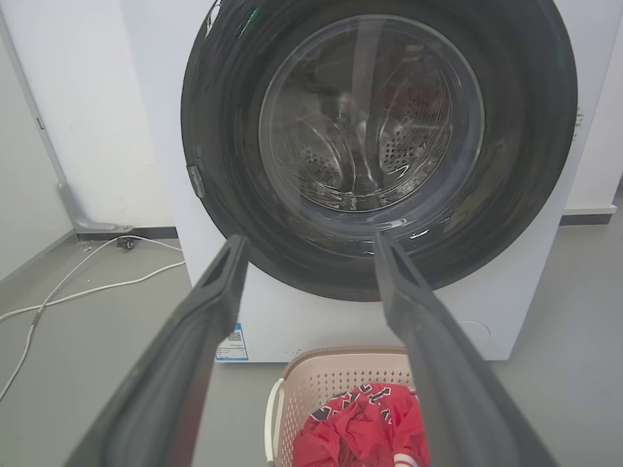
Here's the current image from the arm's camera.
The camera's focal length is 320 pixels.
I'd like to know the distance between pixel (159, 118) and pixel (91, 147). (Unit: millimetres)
864 millimetres.
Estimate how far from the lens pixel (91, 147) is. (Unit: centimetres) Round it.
108 centimetres.
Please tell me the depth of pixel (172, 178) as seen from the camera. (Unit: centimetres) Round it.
47 centimetres.
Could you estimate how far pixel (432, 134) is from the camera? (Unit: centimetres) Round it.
46 centimetres.
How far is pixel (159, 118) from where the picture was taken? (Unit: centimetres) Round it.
43 centimetres.
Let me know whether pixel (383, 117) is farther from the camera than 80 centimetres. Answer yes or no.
No.
